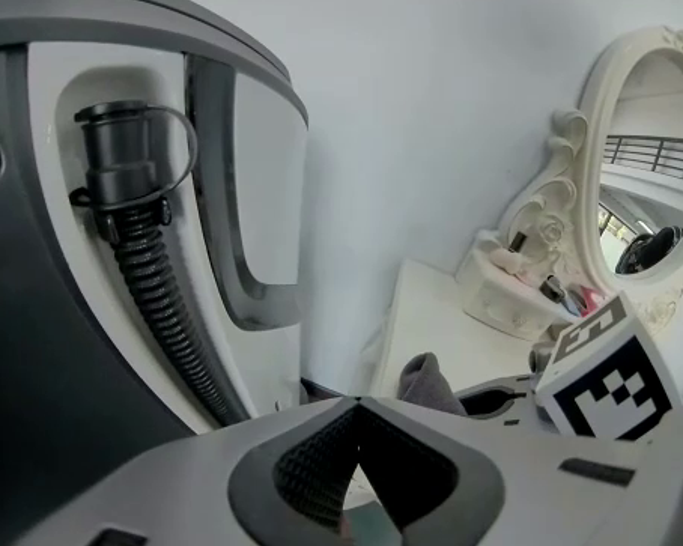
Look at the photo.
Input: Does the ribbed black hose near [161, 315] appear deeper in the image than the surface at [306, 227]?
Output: Nope.
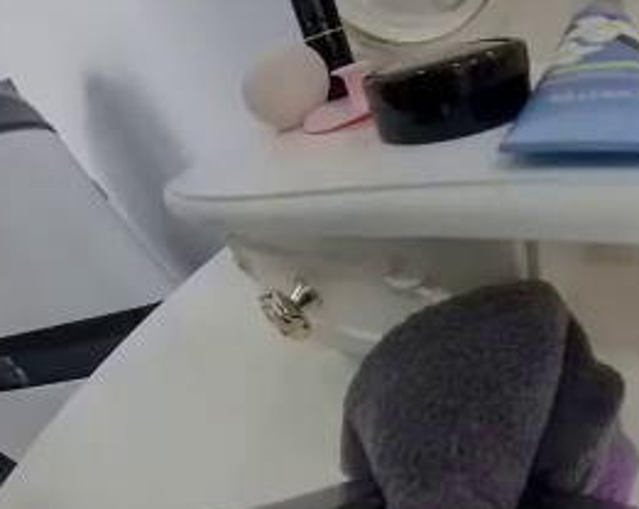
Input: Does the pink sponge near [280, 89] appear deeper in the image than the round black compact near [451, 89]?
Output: Yep.
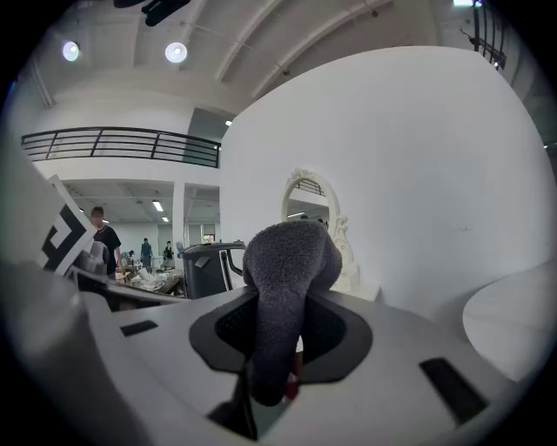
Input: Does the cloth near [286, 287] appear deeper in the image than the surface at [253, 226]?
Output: Nope.
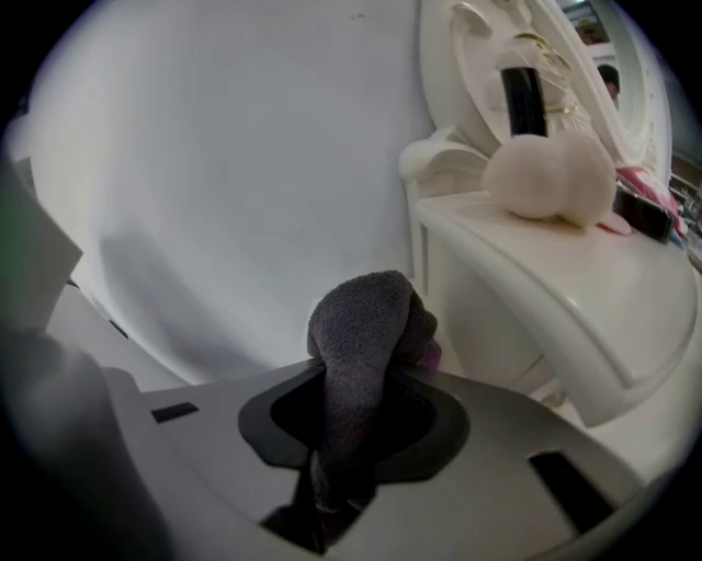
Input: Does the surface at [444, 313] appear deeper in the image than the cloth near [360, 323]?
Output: Yep.
